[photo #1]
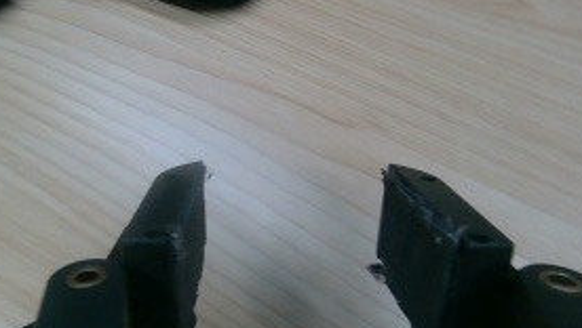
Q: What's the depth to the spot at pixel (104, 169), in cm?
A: Depth: 14.7 centimeters.
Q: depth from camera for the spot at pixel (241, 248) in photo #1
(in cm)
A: The spot at pixel (241, 248) in photo #1 sits about 13.9 centimeters away.
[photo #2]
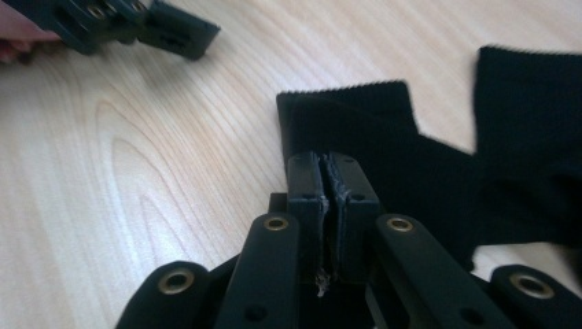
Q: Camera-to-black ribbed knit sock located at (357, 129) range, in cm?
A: It's 15.0 centimeters away.
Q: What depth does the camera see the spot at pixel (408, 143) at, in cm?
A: Estimated at 14.7 centimeters.
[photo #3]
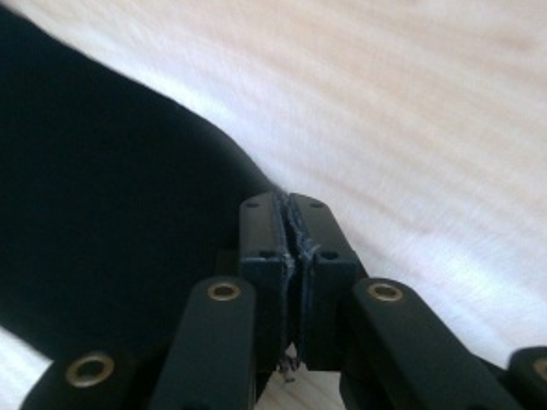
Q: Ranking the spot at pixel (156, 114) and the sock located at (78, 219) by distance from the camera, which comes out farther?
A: That's the spot at pixel (156, 114).
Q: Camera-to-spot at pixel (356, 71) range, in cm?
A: The depth is 16.0 centimeters.
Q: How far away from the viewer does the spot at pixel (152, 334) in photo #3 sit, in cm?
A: I'd say 10.4 centimeters.
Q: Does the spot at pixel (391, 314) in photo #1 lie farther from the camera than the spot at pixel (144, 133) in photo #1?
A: no
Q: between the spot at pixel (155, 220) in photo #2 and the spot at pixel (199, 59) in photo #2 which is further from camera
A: Probably the spot at pixel (199, 59) in photo #2.
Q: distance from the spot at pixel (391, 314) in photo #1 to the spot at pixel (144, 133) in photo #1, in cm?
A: Straight line: 9.9 centimeters.
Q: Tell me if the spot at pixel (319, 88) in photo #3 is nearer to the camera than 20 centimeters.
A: yes
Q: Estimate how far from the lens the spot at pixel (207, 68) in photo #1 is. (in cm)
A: I'd say 17.3 centimeters.
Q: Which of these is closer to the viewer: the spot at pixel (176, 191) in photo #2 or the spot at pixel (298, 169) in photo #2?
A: The spot at pixel (298, 169) in photo #2, by the look of it.
